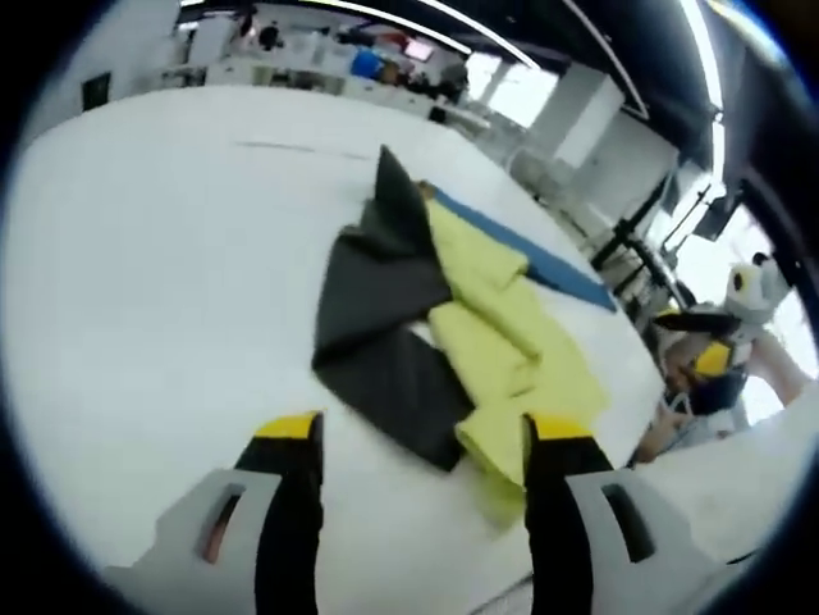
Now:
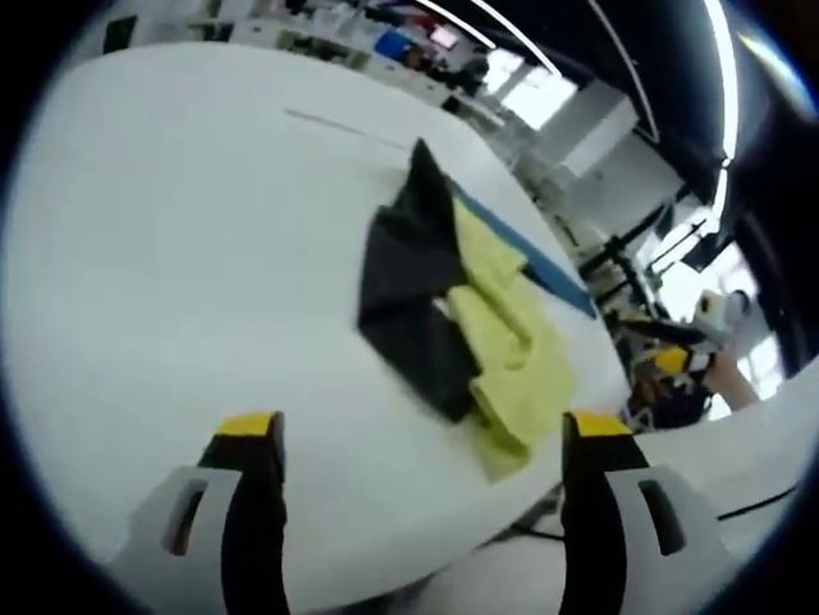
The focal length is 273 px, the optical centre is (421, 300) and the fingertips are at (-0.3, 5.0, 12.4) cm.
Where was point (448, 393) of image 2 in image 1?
[435, 438]
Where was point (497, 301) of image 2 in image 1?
[491, 315]
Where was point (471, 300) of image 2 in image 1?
[460, 319]
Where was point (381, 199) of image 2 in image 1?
[347, 218]
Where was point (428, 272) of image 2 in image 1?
[402, 293]
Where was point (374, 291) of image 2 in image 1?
[335, 326]
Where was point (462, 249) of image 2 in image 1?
[444, 260]
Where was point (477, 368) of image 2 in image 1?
[472, 402]
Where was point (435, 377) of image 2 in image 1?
[417, 421]
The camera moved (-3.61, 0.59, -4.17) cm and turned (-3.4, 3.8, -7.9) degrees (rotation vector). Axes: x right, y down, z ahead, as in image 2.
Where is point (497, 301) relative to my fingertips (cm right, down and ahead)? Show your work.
Match in image 1: (491, 315)
Lens distortion: small
Corrected for the turn = (491, 315) rotated by (3.4, -3.8, 7.9) degrees = (470, 307)
Parallax in x = 470 − 497 = -27 px
Pixels from centre = 470 − 421 = 49 px
Depth = (focal length × move right − pixels from centre × move ahead) ÷ parallax = (273 × (-3.61) − 49 × (-4.17)) ÷ (-27) = (-985.53 − (-204.33)) ÷ (-27) = -781.2 ÷ (-27) = 28.9 cm
Right of the camera ≈ 8.3 cm
Down from the camera ≈ 0.2 cm
Offset = (right, down, depth) − fingertips = (8.3, 0.2, 28.9) − (-0.3, 5.0, 12.4) = (8.6, -4.8, 16.5) cm
Between the fingers? no
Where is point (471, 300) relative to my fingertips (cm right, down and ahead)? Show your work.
Match in image 1: (460, 319)
Lens distortion: small
Corrected for the turn = (460, 319) rotated by (3.4, -3.8, 7.9) degrees = (440, 307)
Parallax in x = 440 − 471 = -31 px
Pixels from centre = 440 − 421 = 19 px
Depth = (focal length × move right − pixels from centre × move ahead) ÷ parallax = (273 × (-3.61) − 19 × (-4.17)) ÷ (-31) = (-985.53 − (-79.23)) ÷ (-31) = -906.3 ÷ (-31) = 29.2 cm
Right of the camera = (x − centre x) × depth ÷ focal length = (471 − 421) × 29.2 ÷ 273 = 5.3 cm
Down from the camera = (y − centre y) × depth ÷ focal length = (300 − 300) × 29.2 ÷ 273 = 0.0 cm
Offset = (right, down, depth) − fingertips = (5.3, 0.0, 29.2) − (-0.3, 5.0, 12.4) = (5.6, -5.0, 16.8) cm
Between the fingers? no
